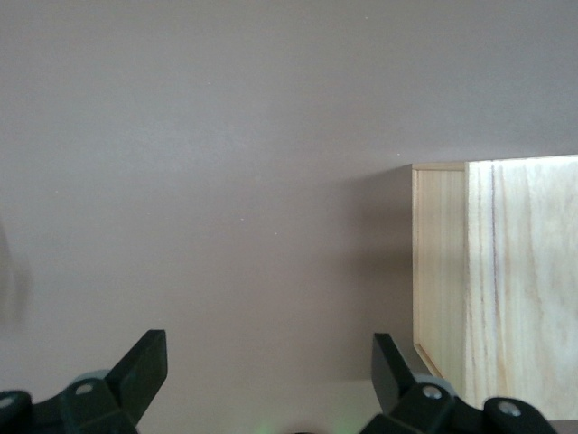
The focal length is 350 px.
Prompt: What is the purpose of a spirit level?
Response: A spirit level is used to check whether a surface is horizontal or vertical.

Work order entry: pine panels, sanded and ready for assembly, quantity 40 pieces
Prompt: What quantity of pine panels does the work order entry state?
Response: The entry states a quantity of 40 pieces.

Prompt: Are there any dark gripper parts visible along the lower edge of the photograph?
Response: Yes, there are.

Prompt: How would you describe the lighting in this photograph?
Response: Rather dim, with soft shadows

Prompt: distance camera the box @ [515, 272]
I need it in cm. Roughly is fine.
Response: 43

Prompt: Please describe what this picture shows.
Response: The picture shows a pale wooden box-like object at the right against a plain greyish surface, with two black gripper fingers at the lower edge.

